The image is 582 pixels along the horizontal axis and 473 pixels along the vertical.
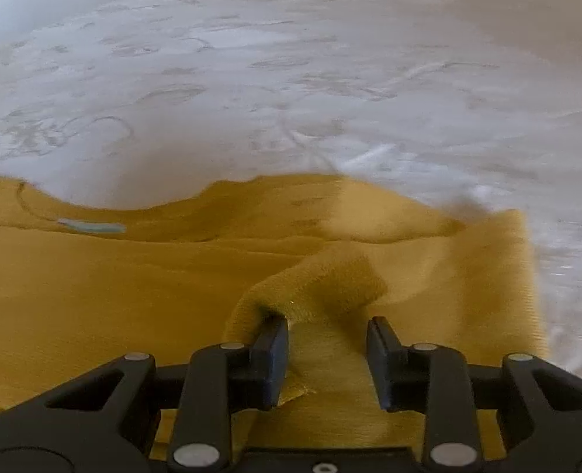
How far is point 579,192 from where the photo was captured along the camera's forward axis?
193 mm

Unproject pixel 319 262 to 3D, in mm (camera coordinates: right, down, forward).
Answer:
(9, 8, 137)

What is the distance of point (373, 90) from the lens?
30.8 centimetres

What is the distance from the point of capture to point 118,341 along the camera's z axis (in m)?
0.14

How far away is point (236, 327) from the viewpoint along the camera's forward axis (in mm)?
127

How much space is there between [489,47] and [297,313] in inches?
14.87

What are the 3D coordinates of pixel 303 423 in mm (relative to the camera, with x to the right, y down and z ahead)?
(3, 55, 120)

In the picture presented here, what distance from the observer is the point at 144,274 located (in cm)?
18.0

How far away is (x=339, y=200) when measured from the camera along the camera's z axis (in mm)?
199

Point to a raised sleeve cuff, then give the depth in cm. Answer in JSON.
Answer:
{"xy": [322, 280], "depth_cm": 13.3}

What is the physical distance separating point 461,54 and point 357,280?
0.32 metres

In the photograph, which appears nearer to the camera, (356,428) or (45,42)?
(356,428)

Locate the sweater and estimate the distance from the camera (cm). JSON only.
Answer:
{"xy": [88, 287], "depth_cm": 17.7}

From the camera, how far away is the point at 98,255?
0.19 m

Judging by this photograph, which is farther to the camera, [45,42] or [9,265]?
[45,42]

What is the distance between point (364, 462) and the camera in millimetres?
56

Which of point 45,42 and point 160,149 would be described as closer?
point 160,149

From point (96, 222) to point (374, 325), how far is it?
0.17 m

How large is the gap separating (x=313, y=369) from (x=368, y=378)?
0.056 feet
